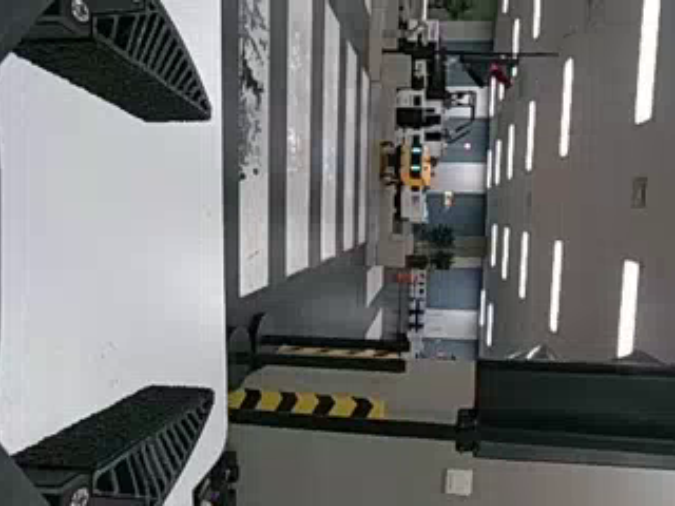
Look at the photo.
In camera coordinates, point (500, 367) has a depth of 5 ft.
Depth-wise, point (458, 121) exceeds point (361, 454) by 29 ft.
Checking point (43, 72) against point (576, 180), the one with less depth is point (43, 72).
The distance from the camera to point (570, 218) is 18 ft.
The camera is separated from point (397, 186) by 28 ft.
